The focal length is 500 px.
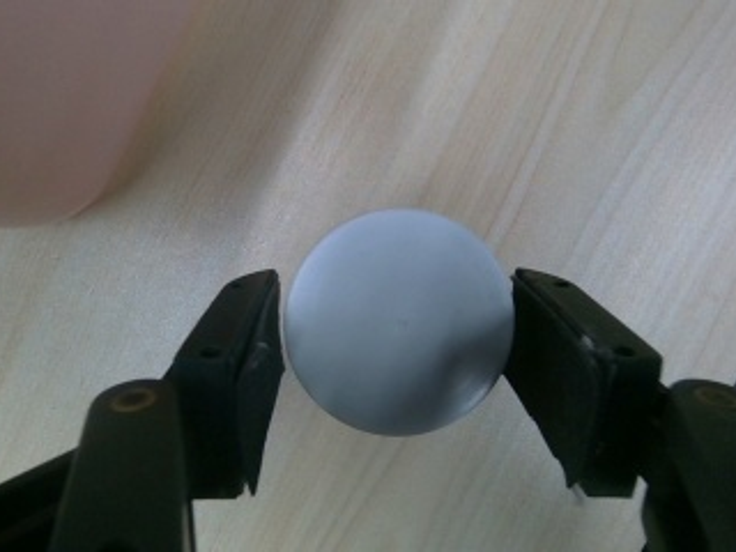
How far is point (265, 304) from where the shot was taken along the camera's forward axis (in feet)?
0.30

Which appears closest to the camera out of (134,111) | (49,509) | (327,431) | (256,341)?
(49,509)

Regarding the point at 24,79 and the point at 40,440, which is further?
the point at 40,440

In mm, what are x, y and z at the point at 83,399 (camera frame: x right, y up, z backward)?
(-81, -35, -138)

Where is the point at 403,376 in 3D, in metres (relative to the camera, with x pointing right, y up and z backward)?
(0.006, -0.017, -0.087)

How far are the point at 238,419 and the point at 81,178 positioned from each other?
3.08 inches

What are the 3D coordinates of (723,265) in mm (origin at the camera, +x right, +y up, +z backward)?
(104, 3, -150)

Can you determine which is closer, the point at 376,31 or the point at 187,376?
the point at 187,376

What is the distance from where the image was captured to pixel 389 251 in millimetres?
87

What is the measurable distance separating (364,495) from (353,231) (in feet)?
0.31

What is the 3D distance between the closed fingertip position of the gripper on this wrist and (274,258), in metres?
0.04

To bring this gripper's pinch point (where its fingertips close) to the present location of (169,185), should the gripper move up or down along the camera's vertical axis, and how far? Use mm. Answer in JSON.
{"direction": "up", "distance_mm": 32}

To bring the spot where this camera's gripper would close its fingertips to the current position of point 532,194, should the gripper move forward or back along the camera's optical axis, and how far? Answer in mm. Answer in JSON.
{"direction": "forward", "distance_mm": 29}

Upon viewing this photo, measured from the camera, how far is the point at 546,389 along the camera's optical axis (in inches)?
3.36

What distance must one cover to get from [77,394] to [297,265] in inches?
2.87

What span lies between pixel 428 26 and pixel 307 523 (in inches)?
5.75

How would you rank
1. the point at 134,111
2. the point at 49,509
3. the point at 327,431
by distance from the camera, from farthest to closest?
the point at 327,431
the point at 134,111
the point at 49,509

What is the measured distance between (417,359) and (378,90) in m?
0.08

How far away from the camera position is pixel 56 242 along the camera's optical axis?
0.437 feet

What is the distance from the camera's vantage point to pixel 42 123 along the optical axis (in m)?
0.09

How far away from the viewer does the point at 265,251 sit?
0.14 m

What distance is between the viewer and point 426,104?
138 mm

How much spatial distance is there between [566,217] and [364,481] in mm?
97

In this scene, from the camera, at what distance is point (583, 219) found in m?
0.14

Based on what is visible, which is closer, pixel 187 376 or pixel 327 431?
pixel 187 376

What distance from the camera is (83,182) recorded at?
0.382 feet

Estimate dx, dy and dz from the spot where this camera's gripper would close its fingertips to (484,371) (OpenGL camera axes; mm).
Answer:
(16, -9, 25)
